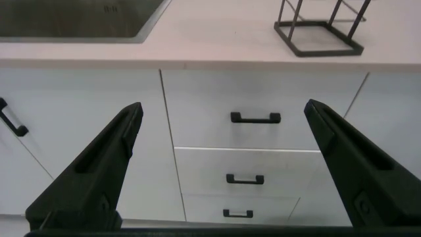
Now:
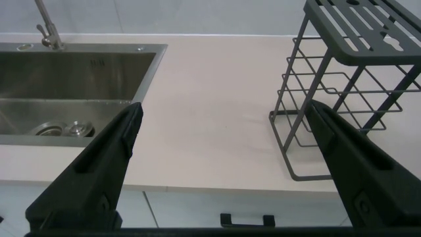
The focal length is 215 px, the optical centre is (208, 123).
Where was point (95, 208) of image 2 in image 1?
on the gripper
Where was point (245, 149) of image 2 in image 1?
[253, 38]
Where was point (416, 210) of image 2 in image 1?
on the gripper
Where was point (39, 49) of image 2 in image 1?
out of view
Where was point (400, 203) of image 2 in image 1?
on the gripper
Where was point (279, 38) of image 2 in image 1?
out of view
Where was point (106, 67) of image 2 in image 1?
[118, 12]
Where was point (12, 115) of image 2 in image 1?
hidden
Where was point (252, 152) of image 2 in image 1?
[259, 40]
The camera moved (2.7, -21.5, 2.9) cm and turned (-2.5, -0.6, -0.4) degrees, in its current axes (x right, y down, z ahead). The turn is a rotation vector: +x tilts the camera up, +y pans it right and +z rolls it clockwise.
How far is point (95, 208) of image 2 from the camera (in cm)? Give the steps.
Match in image 1: it moves with the camera, so can't triangulate
Depth: about 7.4 cm
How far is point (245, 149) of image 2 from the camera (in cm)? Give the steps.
Match in image 1: (253, 38)
Lens distortion: small
Corrected for the turn = (253, 38) rotated by (2.5, 0.6, 0.4) degrees = (257, 27)
Disparity in y = 27 - 149 = -122 px
Pixels from centre = 27 - 123 = -96 px
Depth = (focal length * move down - pixels from centre * move ahead) / disparity = (215 * (-21.5) - (-96) * 2.9) / (-122) = (-4622.5 - (-278.4)) / (-122) = -4344.1 / (-122) = 35.6 cm
